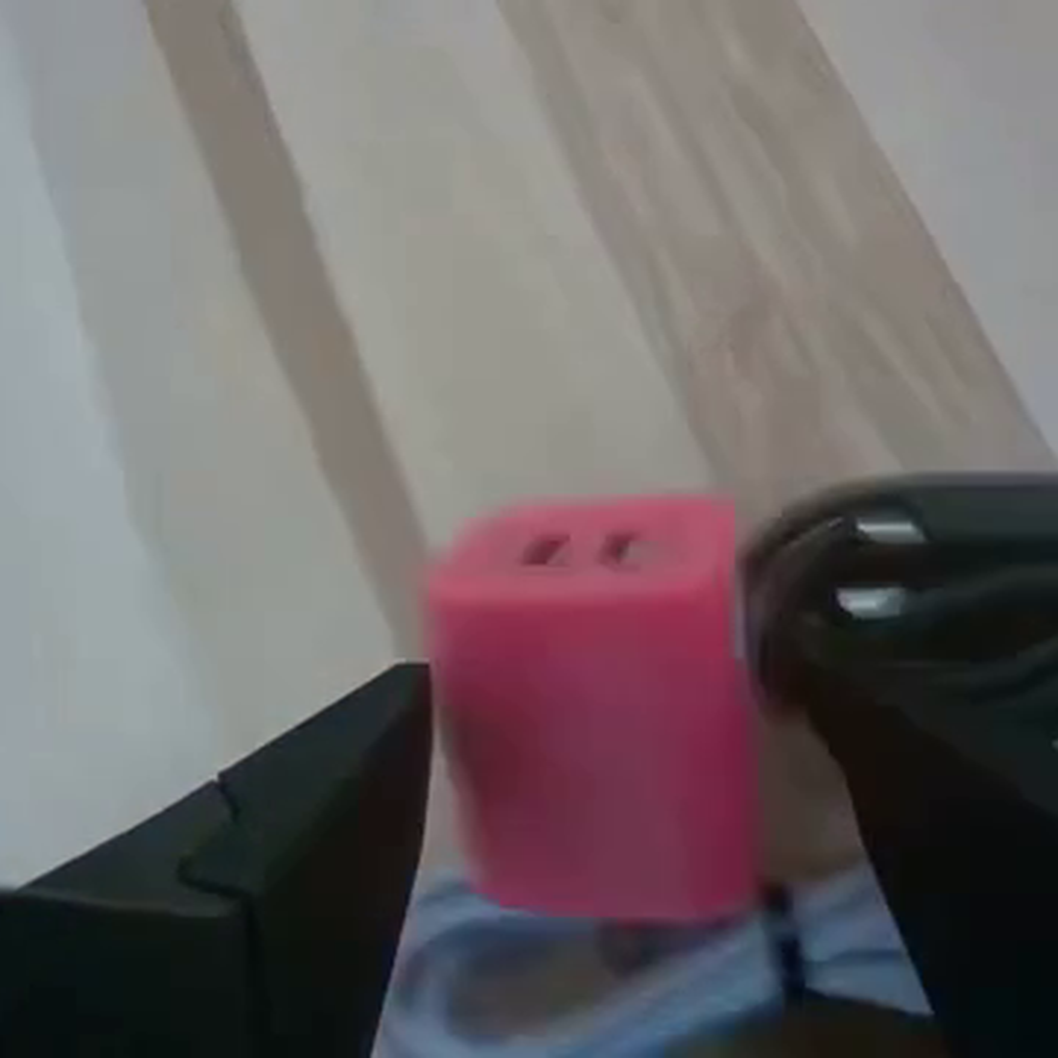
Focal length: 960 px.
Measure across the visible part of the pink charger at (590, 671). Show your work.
Real size ≈ 4.8 cm
Opposite edges: (578, 504), (610, 917)
Size in pixels = √((610 − 578)² + (917 − 504)²) = 414 px
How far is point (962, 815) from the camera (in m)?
0.081
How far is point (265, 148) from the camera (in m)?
0.173
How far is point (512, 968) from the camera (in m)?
0.126
